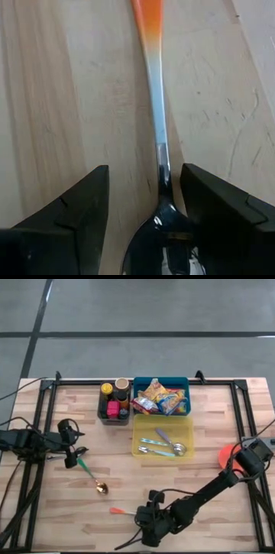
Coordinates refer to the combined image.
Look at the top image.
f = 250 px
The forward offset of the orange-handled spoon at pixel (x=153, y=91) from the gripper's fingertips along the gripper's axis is 0.7 in.
